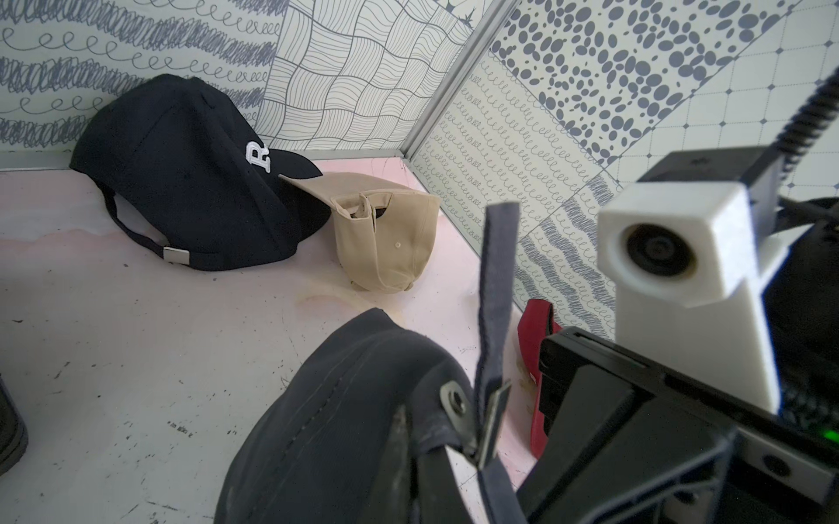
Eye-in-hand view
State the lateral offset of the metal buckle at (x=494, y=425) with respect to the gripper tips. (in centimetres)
Right 2.1 centimeters
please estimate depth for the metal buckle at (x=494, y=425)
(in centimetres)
7.8 centimeters
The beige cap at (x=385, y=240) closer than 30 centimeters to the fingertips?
No
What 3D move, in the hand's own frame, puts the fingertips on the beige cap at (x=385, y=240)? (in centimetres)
Left 4.2 centimeters, down 9.3 centimeters, forward 33.9 centimeters
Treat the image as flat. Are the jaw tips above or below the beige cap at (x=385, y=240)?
Below
